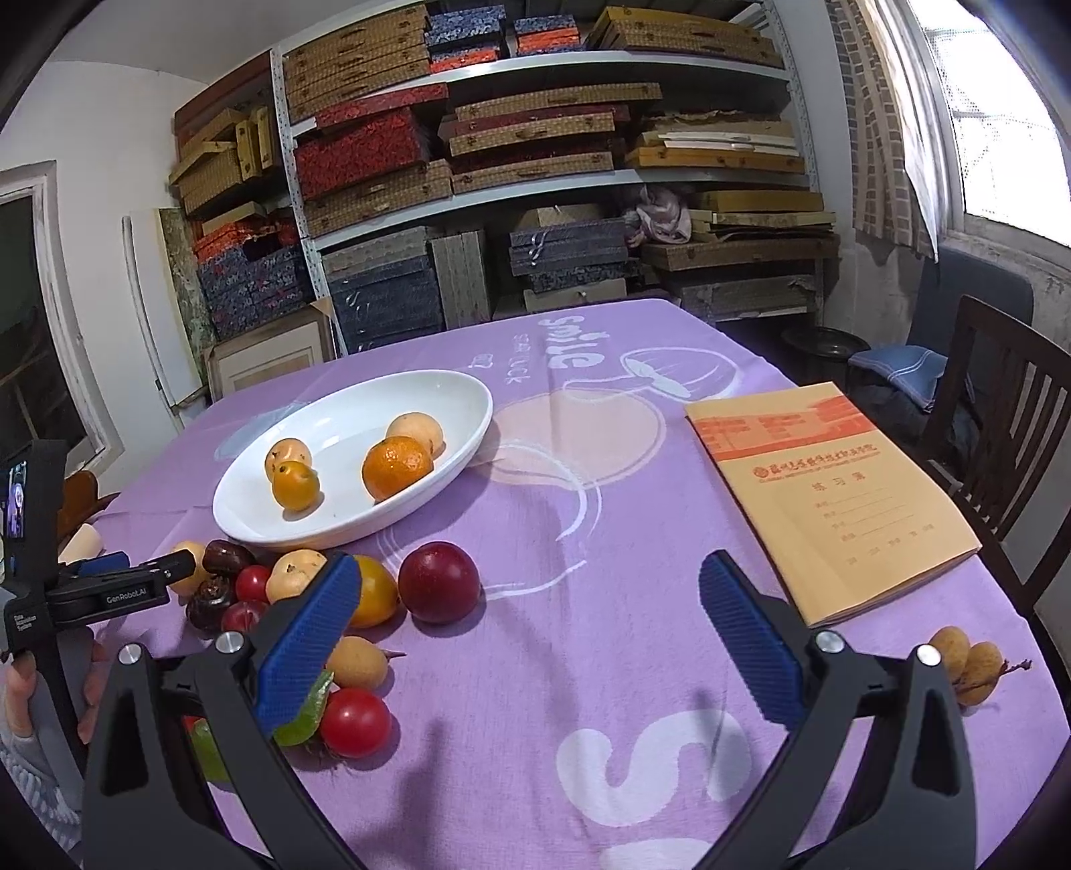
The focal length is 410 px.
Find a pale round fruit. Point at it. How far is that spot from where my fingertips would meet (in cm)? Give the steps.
Where the fingertips would meet: pixel (532, 554), depth ~ 12.9 cm
Pale round fruit: pixel (403, 424), depth ~ 30.7 cm
Forward = object depth - fingertip depth = 30.7 - 12.9 = 17.8 cm
Right of the fingertips ~ -9.8 cm
Down from the fingertips ~ -4.9 cm
Total distance = sqrt(forward**2 + right**2 + down**2) = sqrt(17.8**2 + (-9.8)**2 + (-4.9)**2) = 20.9 cm
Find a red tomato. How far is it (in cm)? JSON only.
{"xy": [355, 726], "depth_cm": 12.0}
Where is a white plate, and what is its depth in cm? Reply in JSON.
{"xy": [347, 421], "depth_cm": 40.5}
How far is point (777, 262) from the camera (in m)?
1.189
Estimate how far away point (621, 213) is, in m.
1.337
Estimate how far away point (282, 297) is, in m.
1.335
